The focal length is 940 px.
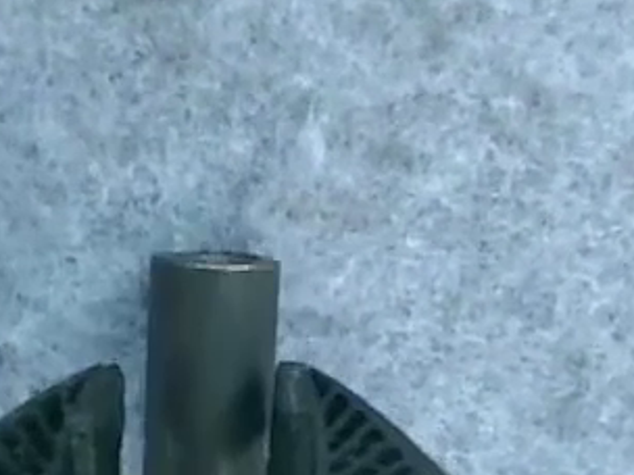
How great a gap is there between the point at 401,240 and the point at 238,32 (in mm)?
38

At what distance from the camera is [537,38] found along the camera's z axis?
0.451ft

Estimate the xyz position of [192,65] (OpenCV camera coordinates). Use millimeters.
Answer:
(-18, -25, 134)

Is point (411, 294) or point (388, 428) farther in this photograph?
point (411, 294)

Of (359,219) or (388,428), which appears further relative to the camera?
(359,219)

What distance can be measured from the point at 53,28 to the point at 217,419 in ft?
0.199

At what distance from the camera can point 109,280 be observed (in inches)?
5.35

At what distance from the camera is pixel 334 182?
0.137 metres

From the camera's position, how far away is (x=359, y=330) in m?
0.139

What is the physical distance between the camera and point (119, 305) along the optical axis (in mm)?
136

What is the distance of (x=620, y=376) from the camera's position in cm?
14.1

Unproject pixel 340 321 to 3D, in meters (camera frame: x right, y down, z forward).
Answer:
(0.003, 0.012, 0.138)

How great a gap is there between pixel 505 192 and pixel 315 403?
0.044 m

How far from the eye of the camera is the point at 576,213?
13.9 centimetres

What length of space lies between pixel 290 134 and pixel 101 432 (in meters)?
0.051

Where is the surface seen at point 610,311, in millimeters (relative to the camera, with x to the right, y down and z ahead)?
(43, 11, 141)

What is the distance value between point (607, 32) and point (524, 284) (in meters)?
0.038

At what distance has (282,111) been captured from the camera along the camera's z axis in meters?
0.136

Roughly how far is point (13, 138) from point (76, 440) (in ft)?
0.159

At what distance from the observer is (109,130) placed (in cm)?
13.4
